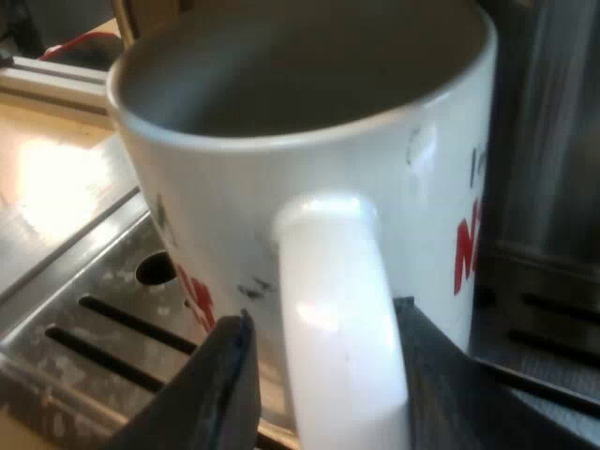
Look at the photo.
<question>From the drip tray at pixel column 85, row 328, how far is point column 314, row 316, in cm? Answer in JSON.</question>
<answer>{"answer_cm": 12.4}</answer>
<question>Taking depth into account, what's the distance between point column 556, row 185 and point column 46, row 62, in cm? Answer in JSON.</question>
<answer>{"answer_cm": 47.2}</answer>
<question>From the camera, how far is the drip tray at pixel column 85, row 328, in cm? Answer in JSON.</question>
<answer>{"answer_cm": 20.1}</answer>
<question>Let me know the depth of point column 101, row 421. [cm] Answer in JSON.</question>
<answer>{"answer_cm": 17.0}</answer>
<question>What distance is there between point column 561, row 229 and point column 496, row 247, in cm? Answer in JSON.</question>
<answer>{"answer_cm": 2.3}</answer>
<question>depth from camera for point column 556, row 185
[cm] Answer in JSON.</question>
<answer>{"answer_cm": 17.5}</answer>
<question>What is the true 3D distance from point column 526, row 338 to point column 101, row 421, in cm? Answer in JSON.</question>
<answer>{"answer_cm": 12.9}</answer>
